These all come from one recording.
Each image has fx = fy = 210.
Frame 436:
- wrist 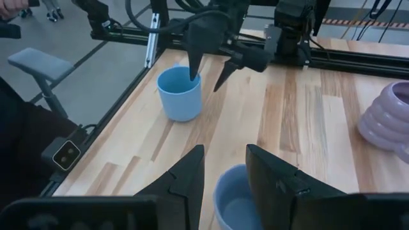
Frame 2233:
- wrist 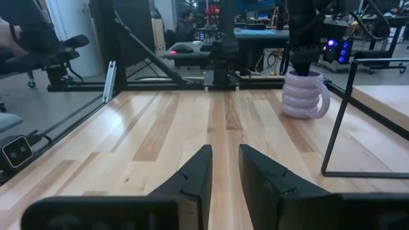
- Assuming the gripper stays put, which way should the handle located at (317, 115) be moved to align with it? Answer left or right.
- Left
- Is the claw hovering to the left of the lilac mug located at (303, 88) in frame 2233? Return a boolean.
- True
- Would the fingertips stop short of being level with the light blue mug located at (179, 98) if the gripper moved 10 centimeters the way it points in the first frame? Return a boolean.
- True
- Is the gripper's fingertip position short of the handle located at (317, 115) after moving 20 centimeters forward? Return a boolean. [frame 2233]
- True
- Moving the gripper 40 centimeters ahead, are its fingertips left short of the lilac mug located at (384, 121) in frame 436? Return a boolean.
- False
